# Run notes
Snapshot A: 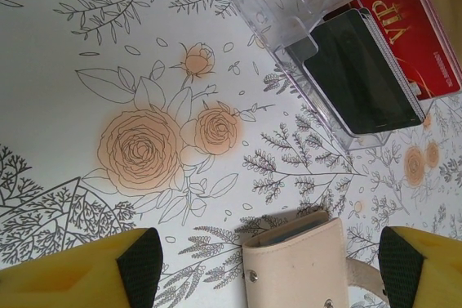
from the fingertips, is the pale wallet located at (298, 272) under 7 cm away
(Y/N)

N

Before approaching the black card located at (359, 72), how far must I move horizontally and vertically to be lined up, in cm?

right by 5.8 cm and up by 1.5 cm

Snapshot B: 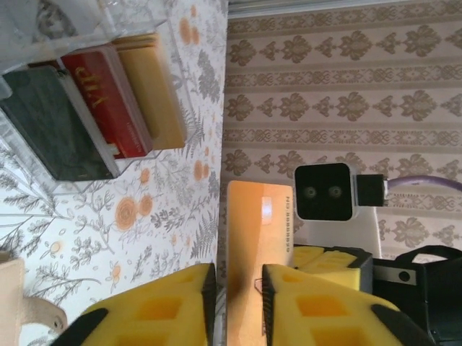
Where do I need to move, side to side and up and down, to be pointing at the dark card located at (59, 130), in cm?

left by 12.5 cm and up by 1.4 cm

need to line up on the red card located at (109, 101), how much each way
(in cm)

left by 9.0 cm and up by 3.1 cm

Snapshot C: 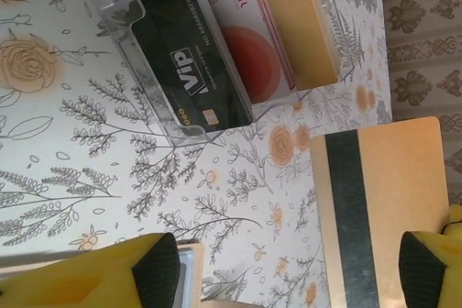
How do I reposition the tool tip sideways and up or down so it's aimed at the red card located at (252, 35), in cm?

left by 2.0 cm and up by 2.3 cm

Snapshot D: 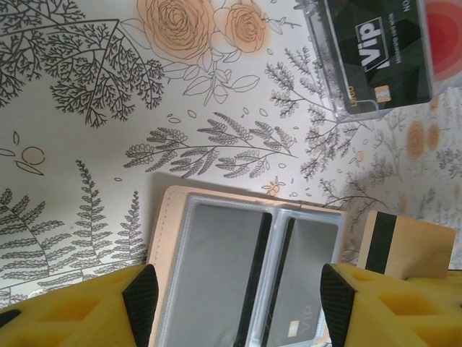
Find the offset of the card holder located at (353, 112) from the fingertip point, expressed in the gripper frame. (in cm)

right by 8.8 cm, up by 2.1 cm and forward by 13.9 cm

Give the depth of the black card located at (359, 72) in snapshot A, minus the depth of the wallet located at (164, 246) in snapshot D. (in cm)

6.0 cm

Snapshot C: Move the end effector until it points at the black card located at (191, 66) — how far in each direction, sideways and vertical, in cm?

left by 5.7 cm and up by 0.5 cm

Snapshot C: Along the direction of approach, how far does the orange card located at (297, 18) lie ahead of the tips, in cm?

15.7 cm

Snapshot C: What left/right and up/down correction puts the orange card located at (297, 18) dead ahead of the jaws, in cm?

right by 0.7 cm and up by 3.1 cm

